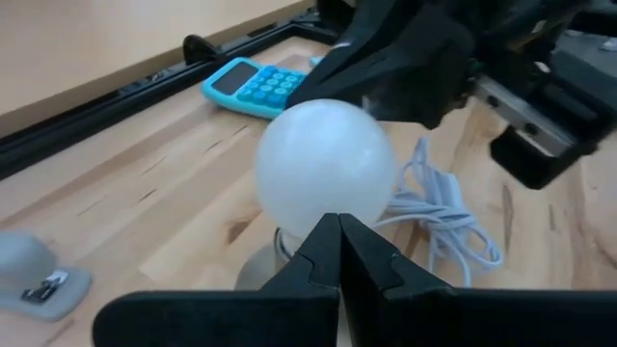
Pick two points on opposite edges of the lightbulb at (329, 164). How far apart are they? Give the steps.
Actual size: about 6.8 cm
Edge pixels: (256, 183), (392, 149)
Size in the image = sqrt((392 - 256)^2 + (183 - 149)^2) = 140 px
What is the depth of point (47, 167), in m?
0.308
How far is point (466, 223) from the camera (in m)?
0.248
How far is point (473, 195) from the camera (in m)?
0.309
